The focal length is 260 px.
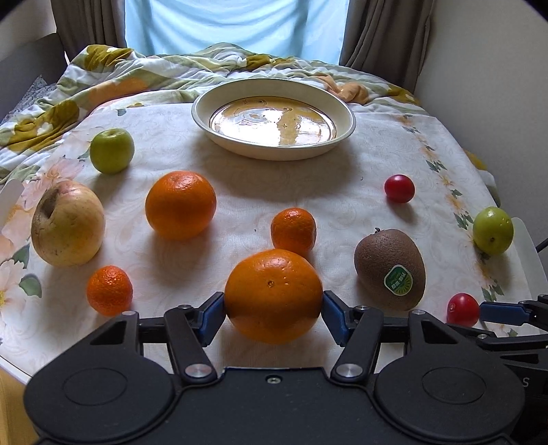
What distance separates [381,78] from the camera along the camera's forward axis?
105.8 centimetres

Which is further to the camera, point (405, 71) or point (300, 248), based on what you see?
point (405, 71)

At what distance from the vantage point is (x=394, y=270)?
0.16 meters

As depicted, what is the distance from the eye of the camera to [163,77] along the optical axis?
2.391 ft

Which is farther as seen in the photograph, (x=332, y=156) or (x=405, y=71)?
(x=405, y=71)

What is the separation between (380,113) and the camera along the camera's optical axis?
1.270 feet

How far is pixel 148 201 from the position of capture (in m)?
0.17

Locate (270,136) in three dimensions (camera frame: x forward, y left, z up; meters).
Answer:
(0.284, 0.004, 0.121)

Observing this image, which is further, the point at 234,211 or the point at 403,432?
the point at 234,211

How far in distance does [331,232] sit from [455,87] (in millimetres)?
1141

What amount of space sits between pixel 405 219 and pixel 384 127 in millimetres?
191

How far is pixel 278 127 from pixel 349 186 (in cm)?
12.0

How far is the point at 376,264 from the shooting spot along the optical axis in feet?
0.54

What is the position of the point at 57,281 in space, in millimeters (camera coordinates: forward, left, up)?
(163, 192, -37)

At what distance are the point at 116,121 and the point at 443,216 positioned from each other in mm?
468

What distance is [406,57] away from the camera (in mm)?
1007

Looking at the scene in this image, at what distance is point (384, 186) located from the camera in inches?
9.67

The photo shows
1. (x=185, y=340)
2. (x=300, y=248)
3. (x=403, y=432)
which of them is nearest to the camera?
(x=403, y=432)

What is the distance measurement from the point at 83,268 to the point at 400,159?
37.6 cm

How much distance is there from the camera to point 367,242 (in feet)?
0.58

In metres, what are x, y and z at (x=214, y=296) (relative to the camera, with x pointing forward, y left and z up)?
(0.134, 0.032, -0.031)

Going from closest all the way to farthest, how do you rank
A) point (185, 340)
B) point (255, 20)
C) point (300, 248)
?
point (185, 340) → point (300, 248) → point (255, 20)

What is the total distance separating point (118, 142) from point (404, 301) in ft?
0.96
